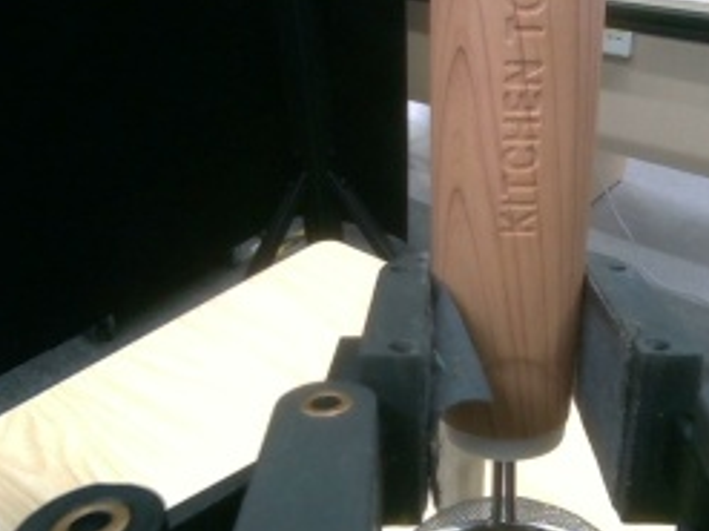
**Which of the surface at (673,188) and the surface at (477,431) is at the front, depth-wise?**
the surface at (477,431)

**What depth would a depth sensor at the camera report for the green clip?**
not found

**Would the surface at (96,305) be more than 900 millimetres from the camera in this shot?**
yes

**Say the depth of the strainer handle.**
85 millimetres

